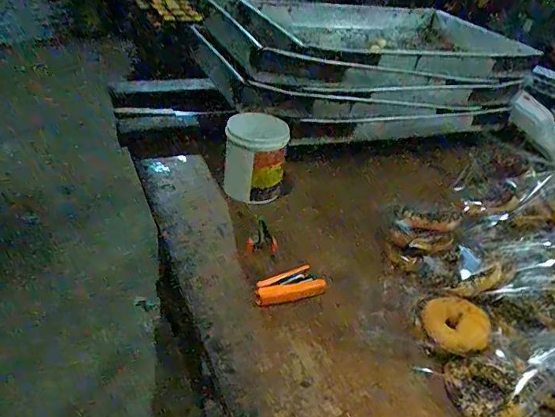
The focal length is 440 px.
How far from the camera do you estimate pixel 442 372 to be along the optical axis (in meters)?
0.535

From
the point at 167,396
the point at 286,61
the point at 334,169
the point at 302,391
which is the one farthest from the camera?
the point at 334,169

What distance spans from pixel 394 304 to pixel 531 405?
0.194m

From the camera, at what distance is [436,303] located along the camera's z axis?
58.7 cm

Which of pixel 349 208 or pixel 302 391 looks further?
pixel 349 208

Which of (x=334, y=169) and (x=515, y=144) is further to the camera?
(x=515, y=144)

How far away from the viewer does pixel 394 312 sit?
60.2cm

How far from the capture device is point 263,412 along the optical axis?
1.565ft

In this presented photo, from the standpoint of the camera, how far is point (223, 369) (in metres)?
0.513

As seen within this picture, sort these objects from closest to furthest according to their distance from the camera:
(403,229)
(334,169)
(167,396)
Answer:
(167,396)
(403,229)
(334,169)

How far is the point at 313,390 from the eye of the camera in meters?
0.507

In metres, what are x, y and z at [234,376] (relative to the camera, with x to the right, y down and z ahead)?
(-0.050, 0.193, 0.508)

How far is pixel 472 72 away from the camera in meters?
0.998

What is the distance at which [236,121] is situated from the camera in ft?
2.632

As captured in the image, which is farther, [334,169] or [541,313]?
[334,169]

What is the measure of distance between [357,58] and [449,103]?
316 mm

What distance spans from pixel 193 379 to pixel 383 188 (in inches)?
27.76

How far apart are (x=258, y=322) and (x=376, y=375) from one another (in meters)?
0.161

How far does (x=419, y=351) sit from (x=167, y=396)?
308 millimetres

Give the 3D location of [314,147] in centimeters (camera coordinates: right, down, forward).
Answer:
(7.9, -13.1, 94.2)

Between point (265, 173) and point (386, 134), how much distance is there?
0.357 meters

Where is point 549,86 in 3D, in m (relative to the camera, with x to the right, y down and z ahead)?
(0.722, -0.325, 1.171)

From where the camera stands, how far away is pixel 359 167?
1.023 meters
